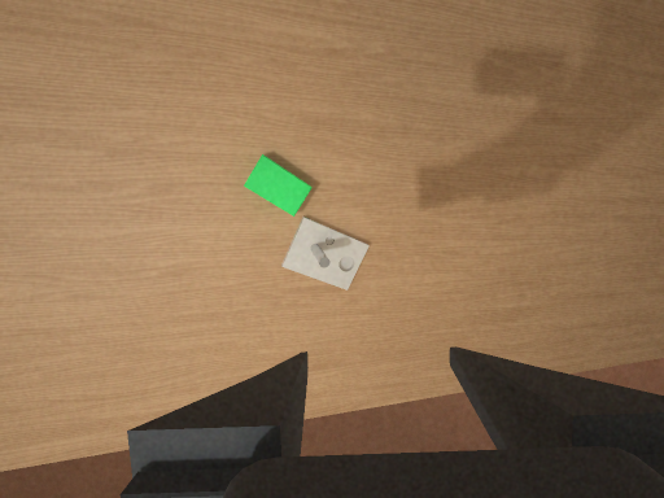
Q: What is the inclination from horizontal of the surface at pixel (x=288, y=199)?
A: Approx. 0°.
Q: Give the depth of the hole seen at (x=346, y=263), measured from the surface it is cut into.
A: Approx. 0.3 in.
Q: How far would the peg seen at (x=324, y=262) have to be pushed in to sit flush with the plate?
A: Approx. 2.1 in.
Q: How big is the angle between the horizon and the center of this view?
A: Approx. 69°.
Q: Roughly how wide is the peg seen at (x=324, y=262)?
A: Approx. 0.4 in.
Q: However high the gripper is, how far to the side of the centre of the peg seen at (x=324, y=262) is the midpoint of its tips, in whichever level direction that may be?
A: Approx. 0.7 in.
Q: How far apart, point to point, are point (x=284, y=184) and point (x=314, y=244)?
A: Approx. 3.0 in.
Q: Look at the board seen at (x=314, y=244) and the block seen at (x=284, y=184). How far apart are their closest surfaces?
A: Approx. 0.5 in.
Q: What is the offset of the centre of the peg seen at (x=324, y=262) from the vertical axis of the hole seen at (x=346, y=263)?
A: Approx. 1.8 in.
